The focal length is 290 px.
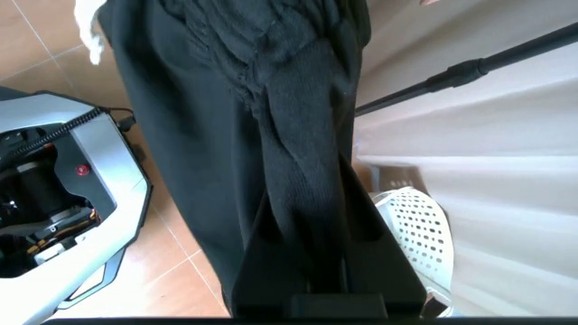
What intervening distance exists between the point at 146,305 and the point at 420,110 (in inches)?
45.55

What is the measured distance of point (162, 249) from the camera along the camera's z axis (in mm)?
1064

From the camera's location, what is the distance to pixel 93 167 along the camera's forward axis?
77.5cm

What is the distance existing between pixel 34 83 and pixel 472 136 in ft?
4.309

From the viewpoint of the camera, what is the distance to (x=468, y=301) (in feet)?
3.757

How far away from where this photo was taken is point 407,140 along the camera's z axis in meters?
0.955

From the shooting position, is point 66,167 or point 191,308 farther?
point 191,308

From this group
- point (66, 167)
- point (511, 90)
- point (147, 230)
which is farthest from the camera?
point (147, 230)

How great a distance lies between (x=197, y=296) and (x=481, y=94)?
1126 millimetres

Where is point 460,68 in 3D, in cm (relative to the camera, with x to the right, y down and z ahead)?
(24.3, -13.2, 40.5)

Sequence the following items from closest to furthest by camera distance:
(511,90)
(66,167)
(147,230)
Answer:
(511,90) < (66,167) < (147,230)

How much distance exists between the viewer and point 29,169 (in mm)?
758

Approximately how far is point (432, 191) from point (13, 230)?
48.23 inches

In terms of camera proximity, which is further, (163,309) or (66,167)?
(163,309)

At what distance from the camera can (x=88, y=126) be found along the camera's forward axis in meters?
0.766

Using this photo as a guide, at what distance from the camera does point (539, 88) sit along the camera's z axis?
1.803 ft

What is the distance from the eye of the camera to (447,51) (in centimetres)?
63.7

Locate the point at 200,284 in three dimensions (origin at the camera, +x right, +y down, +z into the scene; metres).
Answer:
(-0.329, 0.470, 1.105)

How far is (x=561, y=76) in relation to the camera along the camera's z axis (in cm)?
51.1

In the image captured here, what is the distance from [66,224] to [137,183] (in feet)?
0.795

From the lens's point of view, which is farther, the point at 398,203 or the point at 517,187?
the point at 398,203

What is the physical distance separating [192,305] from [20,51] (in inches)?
41.25

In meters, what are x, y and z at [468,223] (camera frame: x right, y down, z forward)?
(0.579, 0.196, 0.920)
